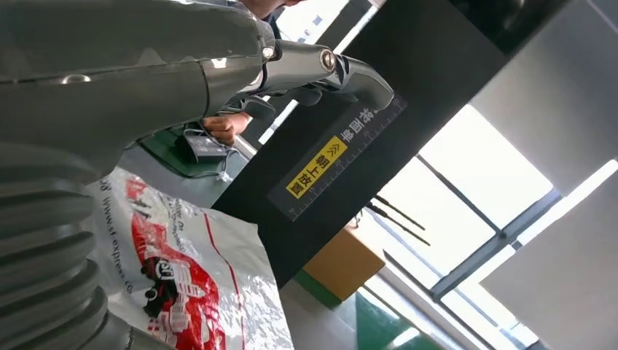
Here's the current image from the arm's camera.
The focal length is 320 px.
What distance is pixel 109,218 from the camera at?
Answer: 23.2 cm.
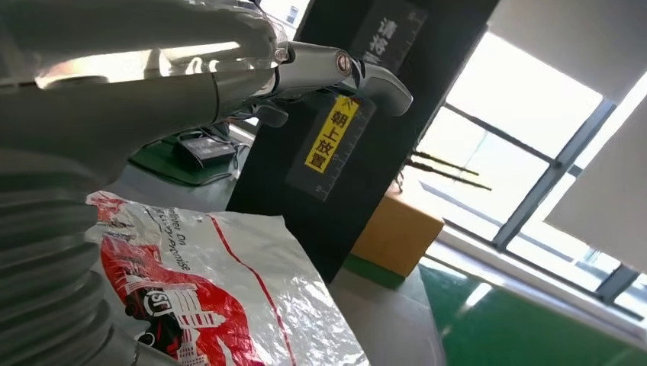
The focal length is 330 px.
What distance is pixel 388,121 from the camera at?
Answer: 33.2 cm.
